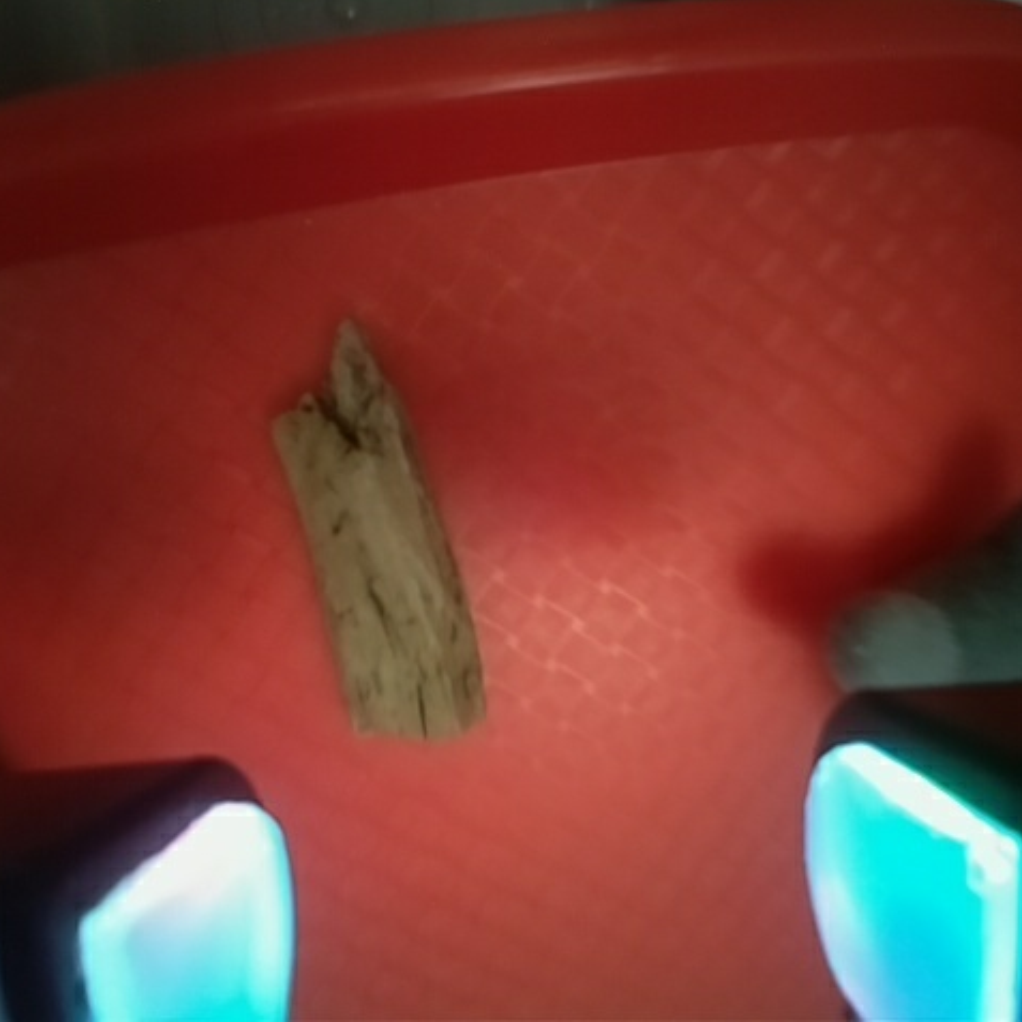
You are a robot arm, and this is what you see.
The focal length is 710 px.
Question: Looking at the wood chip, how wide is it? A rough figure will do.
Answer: 20 millimeters.

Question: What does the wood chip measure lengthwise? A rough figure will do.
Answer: 59 millimeters.

